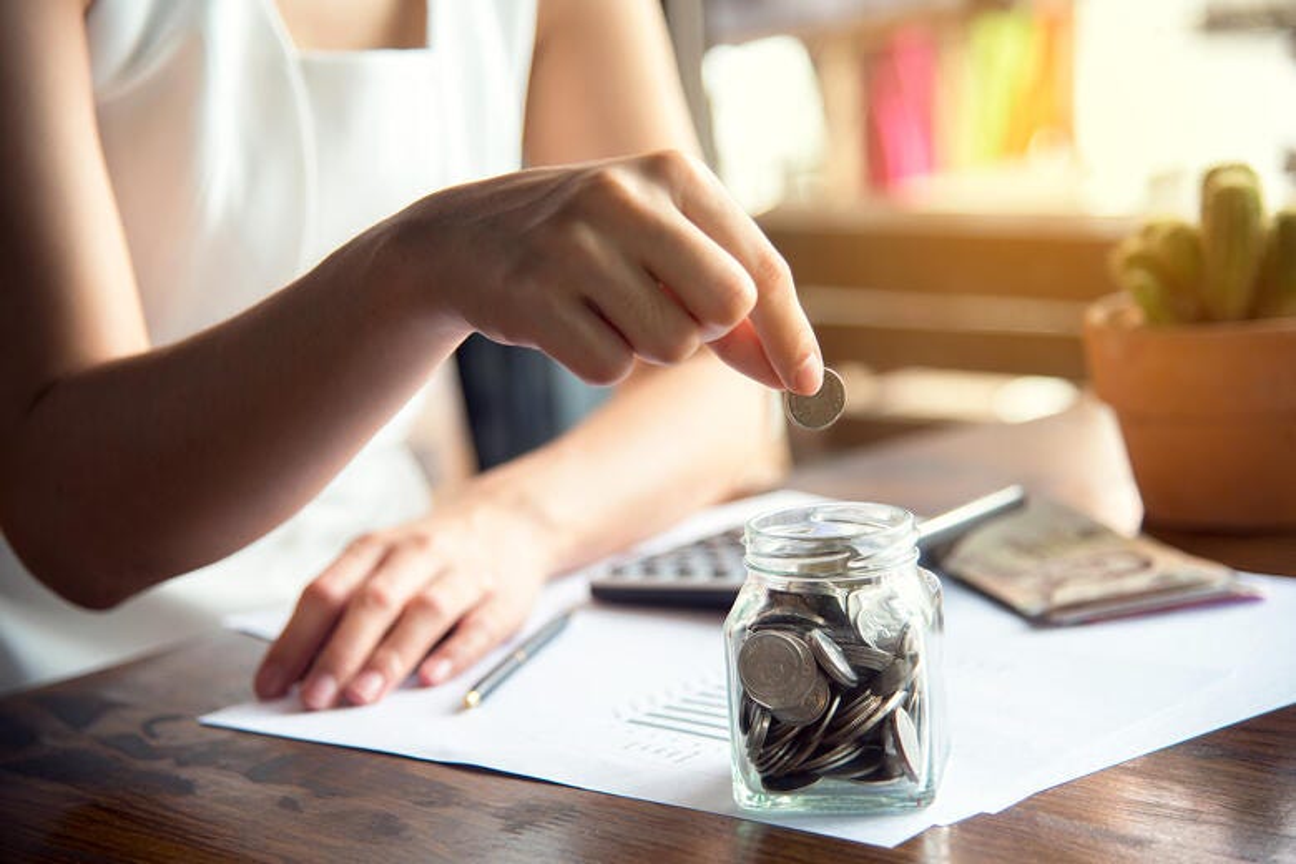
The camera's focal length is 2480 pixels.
Does the glass jar near (834, 663) have a width larger than 3 cm? True or false?
Answer:
True.
Which one is closer up, the calculator or the glass jar near (834, 663)? Answer in a sentence.
Answer:
Between the calculator and the glass jar near (834, 663), the lens is nearest to the glass jar.
Tell me the actual length of the calculator. Answer in a sentence.
Answer:
The longest visible dimension of the calculator is 17.5 cm.
Compute the norm of the vector from the glass jar near (834, 663) to the calculator near (726, 572). Answer in a sentence.
Answer:
Measured in 3D, the distance from the glass jar near (834, 663) to the calculator near (726, 572) is 22.5 cm.
Measure longest side of the glass jar near (834, 663). Answer in a sentence.
Answer:
The actual length of the glass jar near (834, 663) is close to 9.4 cm.
